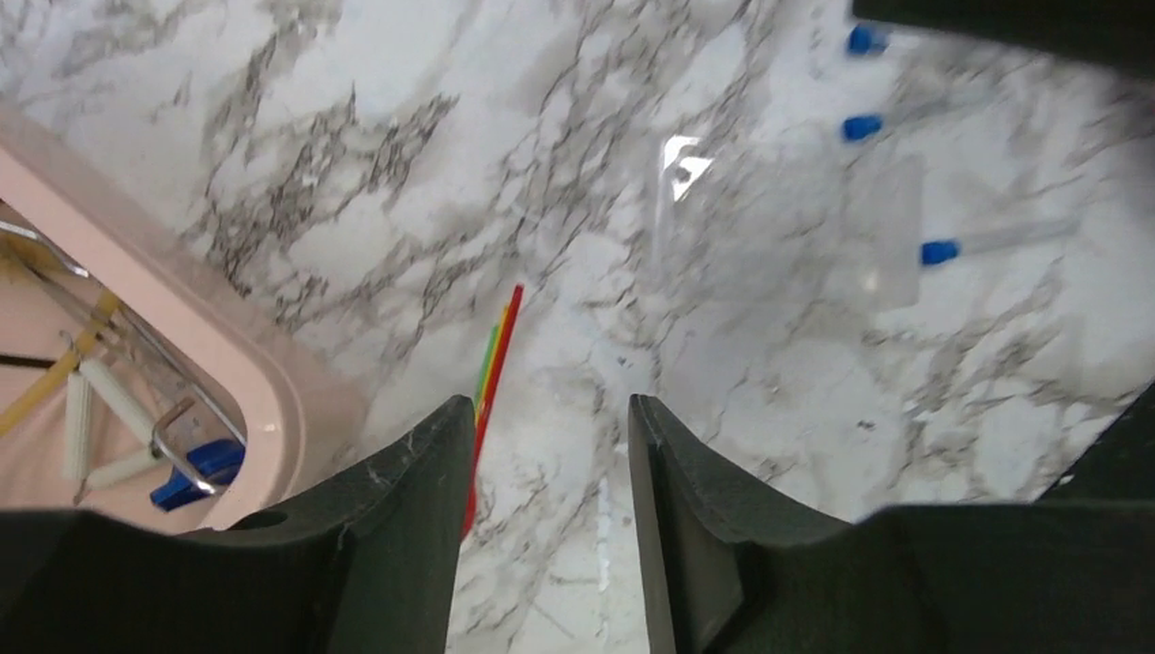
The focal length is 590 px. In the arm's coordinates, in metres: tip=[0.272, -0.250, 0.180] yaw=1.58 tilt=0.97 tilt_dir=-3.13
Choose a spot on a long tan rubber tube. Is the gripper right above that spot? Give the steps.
Long tan rubber tube: pixel (53, 378)
Going straight down, the gripper lands at: (569, 401)
Gap right in the picture ≈ -0.253 m
Gap up in the picture ≈ 0.012 m
Picture right, in the arm's axes = (cos(yaw), sin(yaw)) = (cos(1.58), sin(1.58)) = (-0.009, 1.000)
Picture up, in the arm's axes = (-sin(yaw), cos(yaw)) = (-1.000, -0.009)
Move = gap right · picture right + gap up · picture up = -0.253 · (-0.009, 1.000) + 0.012 · (-1.000, -0.009) = (-0.010, -0.253) m
Goal = tip + move = (0.272, -0.250) + (-0.010, -0.253) = (0.262, -0.503) m
Distance to move = √((-0.010)² + (-0.253)²) = 0.253 m
Lined up (within 0.02 m)? 0.253 ≥ 0.02, so no
